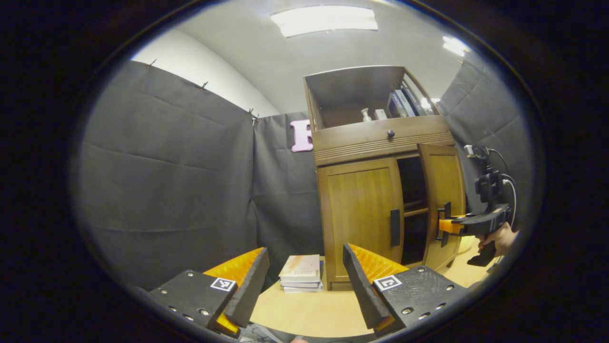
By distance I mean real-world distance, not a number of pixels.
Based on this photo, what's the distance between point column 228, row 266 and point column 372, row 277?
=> Somewhere around 4.1 inches.
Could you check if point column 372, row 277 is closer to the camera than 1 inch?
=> Nope.
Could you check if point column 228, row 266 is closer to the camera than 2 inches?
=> Nope.
